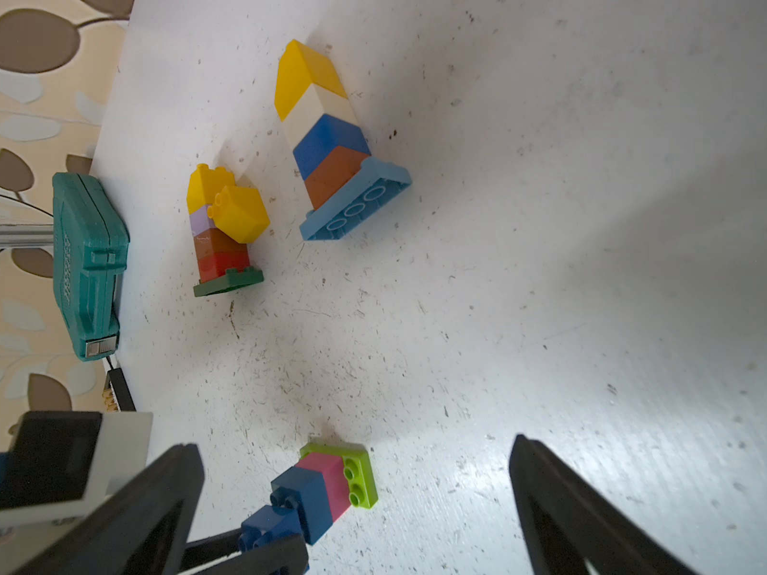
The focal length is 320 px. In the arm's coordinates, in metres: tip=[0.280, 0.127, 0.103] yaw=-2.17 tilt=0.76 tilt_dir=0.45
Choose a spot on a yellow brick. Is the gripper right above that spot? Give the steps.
Yellow brick: at (305, 68)
Where the gripper would land: (469, 367)
Offset right in the image ≈ -0.086 m
Offset up in the image ≈ 0.151 m
Image right, in the arm's axes = (cos(yaw), sin(yaw)) = (cos(-2.17), sin(-2.17)) = (-0.564, -0.826)
Image up, in the arm's axes = (-sin(yaw), cos(yaw)) = (0.826, -0.564)
Move = offset right · image right + offset up · image up = -0.086 · (-0.564, -0.826) + 0.151 · (0.826, -0.564) = (0.173, -0.014) m
Target = tip + move = (0.280, 0.127) + (0.173, -0.014) = (0.453, 0.113) m
Length of the move = √(0.173² + (-0.014)²) = 0.174 m
Lined up (within 0.02 m)? 0.174 ≥ 0.02, so no
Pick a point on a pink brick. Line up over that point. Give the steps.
Pink brick: at (318, 462)
Where the gripper would land: (469, 367)
Offset right in the image ≈ -0.093 m
Offset up in the image ≈ -0.080 m
Image right, in the arm's axes = (cos(yaw), sin(yaw)) = (cos(-2.17), sin(-2.17)) = (-0.564, -0.826)
Image up, in the arm's axes = (-sin(yaw), cos(yaw)) = (0.826, -0.564)
Move = offset right · image right + offset up · image up = -0.093 · (-0.564, -0.826) + (-0.080) · (0.826, -0.564) = (-0.014, 0.122) m
Target = tip + move = (0.280, 0.127) + (-0.014, 0.122) = (0.266, 0.249) m
Length of the move = √((-0.014)² + 0.122²) = 0.123 m
Lined up to begin with (within 0.02 m)? 0.123 ≥ 0.02, so no
